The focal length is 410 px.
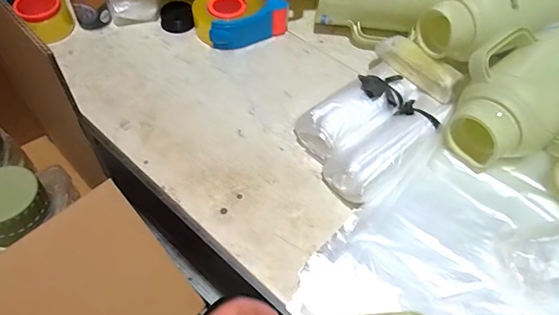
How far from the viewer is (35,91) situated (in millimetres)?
812

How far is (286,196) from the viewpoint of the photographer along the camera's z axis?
1.932 ft

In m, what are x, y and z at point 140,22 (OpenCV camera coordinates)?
(-0.279, -0.271, 0.785)

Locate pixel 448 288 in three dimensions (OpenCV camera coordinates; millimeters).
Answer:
(200, 156, 503)

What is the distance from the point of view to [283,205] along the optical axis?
580mm

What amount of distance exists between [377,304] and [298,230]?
13.4cm

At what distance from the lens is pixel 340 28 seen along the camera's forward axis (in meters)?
0.80

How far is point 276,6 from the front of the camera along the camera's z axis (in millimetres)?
746

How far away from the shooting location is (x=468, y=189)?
0.59 meters

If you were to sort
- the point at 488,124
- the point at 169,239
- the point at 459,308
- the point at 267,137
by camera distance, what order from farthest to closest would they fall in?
the point at 169,239, the point at 267,137, the point at 488,124, the point at 459,308

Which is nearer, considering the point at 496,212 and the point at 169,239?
the point at 496,212

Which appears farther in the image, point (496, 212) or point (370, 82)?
point (370, 82)

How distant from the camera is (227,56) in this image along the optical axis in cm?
74.2

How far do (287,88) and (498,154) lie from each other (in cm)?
33.6

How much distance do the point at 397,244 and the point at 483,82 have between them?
0.852ft

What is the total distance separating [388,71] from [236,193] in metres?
0.33

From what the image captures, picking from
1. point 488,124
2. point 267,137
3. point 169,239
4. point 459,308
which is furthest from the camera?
point 169,239

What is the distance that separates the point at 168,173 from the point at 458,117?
429mm

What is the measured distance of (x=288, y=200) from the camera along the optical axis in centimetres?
58.5

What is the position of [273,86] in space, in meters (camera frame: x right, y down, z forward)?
(-0.011, -0.126, 0.709)

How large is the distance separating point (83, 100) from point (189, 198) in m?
0.26

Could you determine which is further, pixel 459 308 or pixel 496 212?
pixel 496 212

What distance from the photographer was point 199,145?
2.050 feet
